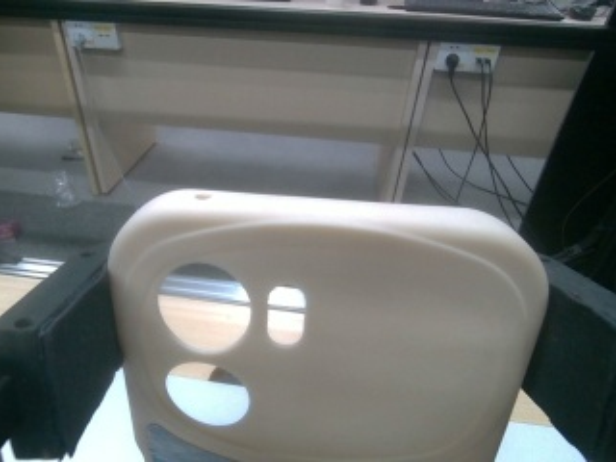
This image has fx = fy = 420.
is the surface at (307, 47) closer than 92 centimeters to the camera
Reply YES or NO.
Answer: NO
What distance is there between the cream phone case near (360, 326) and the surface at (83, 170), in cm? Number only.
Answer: 204.3
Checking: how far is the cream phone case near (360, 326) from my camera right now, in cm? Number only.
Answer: 7.8
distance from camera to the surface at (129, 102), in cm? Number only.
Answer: 147.2
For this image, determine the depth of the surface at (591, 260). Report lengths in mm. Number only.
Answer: 1092
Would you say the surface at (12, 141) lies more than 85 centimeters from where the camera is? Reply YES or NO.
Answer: YES
